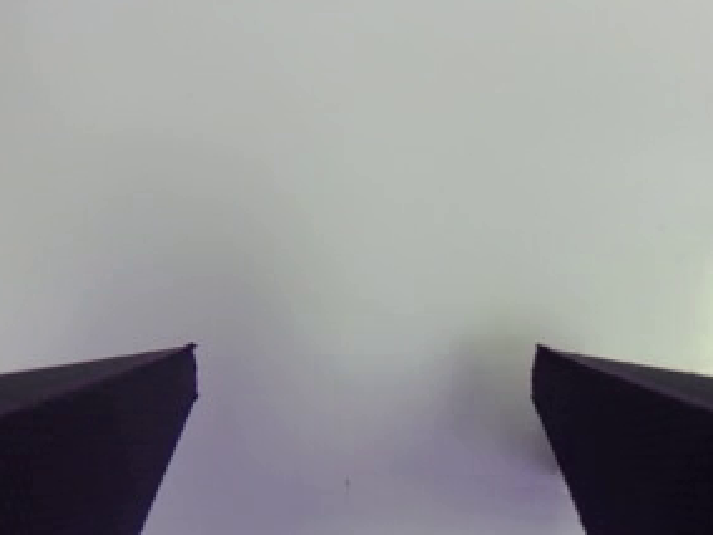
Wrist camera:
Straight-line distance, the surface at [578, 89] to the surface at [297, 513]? around 5.8 inches
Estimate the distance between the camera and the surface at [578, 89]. around 6.0 inches
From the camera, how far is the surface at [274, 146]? around 6.9 inches
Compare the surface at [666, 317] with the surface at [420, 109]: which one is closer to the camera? the surface at [666, 317]
